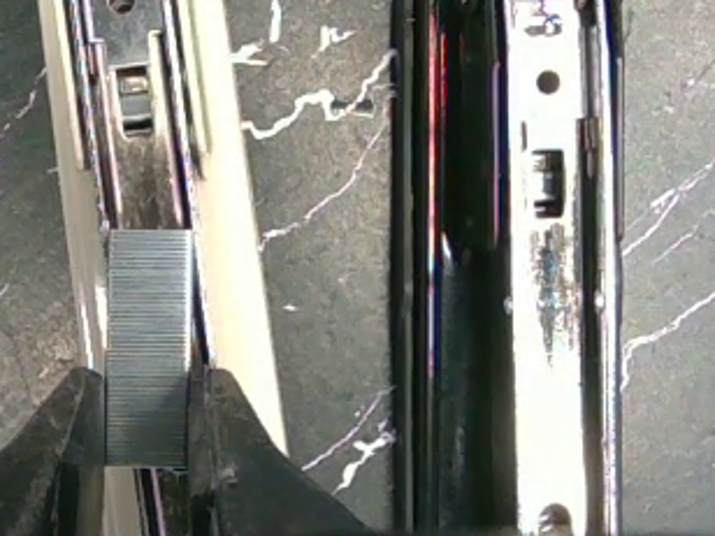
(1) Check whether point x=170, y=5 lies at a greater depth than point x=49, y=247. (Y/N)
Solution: N
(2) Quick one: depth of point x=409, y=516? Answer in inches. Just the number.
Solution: 7.4
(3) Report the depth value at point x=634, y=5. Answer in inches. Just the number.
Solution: 7.5
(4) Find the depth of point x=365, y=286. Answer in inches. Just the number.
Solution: 7.4
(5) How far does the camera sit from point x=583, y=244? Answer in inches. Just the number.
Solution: 6.5
